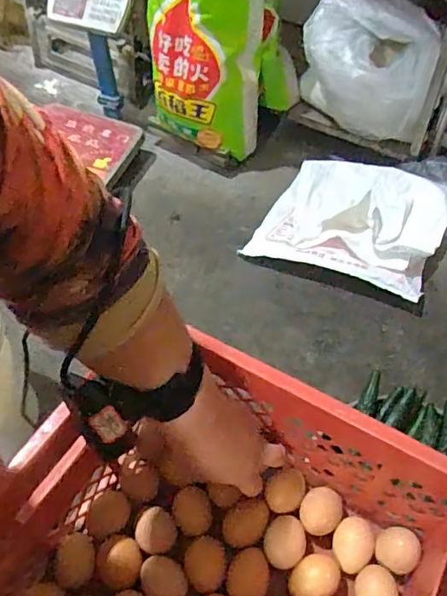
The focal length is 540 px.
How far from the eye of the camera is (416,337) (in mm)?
1369

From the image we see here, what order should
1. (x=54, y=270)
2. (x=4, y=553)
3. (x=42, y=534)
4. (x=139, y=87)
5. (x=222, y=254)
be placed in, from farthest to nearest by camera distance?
1. (x=139, y=87)
2. (x=222, y=254)
3. (x=42, y=534)
4. (x=4, y=553)
5. (x=54, y=270)

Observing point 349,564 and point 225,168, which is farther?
point 225,168

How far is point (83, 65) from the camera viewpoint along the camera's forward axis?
2033 mm

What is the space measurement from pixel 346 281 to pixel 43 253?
3.960 feet

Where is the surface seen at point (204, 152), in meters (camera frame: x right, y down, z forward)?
(-0.059, -0.467, 1.764)

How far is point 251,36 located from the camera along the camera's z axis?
5.069 feet

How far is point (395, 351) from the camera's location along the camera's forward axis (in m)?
1.33

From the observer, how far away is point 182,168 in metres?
1.83

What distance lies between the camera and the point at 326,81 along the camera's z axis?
5.487 ft

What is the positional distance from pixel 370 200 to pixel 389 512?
1147mm

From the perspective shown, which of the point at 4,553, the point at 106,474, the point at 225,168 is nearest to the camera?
the point at 4,553

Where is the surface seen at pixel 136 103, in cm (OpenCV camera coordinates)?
(-31.6, -71.2, 202.6)

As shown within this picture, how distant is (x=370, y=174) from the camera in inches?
64.34

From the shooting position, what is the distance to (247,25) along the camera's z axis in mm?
1511

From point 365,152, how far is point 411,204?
0.968 feet

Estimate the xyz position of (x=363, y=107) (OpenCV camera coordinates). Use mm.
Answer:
(423, -574, 1632)

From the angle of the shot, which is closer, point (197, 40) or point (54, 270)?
point (54, 270)

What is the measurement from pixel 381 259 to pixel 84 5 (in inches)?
45.92

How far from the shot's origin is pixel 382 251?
4.784 ft

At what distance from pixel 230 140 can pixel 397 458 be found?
140.5 centimetres

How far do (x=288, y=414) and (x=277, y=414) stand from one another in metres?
0.02

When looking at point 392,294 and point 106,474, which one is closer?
point 106,474
